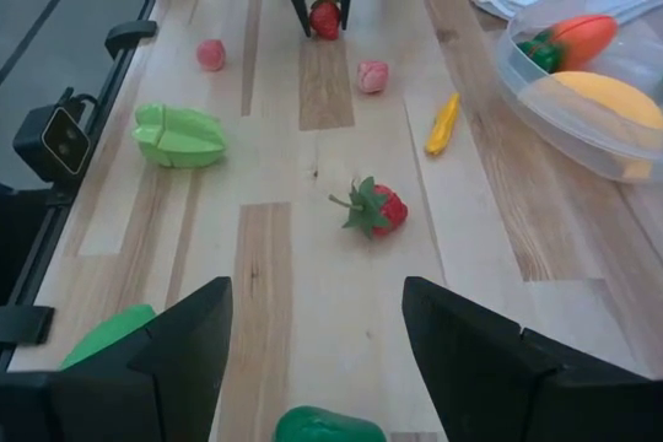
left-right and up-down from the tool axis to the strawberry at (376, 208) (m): 0.048 to the right, then 0.020 down
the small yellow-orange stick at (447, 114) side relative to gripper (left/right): right
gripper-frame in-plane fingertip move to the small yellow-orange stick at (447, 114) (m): 0.119 to the right, then 0.028 up
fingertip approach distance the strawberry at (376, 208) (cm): 13.8
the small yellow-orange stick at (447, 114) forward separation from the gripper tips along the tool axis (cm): 22.4
